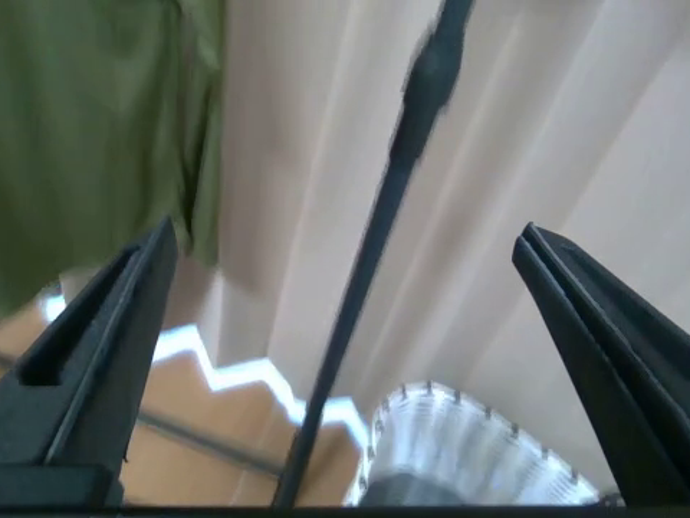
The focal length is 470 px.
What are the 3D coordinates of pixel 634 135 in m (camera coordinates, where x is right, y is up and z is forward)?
(0.343, 0.146, 0.570)

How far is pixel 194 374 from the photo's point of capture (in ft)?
3.030

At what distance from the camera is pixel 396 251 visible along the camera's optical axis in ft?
2.418

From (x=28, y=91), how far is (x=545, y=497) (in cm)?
68.8

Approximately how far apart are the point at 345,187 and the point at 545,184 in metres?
0.270

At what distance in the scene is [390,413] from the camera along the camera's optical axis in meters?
0.583

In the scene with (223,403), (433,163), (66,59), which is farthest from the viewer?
(223,403)

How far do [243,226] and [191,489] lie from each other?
453 millimetres

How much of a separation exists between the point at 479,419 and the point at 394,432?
12.2 cm

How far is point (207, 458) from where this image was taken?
80.9 centimetres

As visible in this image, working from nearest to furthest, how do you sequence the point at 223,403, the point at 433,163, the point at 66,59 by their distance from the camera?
the point at 66,59 < the point at 433,163 < the point at 223,403

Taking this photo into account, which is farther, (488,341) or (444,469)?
(488,341)

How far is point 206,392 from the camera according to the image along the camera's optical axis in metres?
0.903

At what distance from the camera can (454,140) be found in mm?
613

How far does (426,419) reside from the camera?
55.8 cm

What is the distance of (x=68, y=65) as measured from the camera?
1.535 feet

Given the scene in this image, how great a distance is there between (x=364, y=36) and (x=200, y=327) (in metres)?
0.637

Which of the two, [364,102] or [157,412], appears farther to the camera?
[157,412]

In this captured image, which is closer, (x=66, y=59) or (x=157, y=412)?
(x=66, y=59)

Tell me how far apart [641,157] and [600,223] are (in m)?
0.099

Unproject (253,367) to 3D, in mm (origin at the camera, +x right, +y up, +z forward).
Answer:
(-190, -227, 960)

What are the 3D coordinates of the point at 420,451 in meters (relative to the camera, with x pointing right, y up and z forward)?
(0.094, -0.240, 0.586)

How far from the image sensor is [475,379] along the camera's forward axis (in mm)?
840
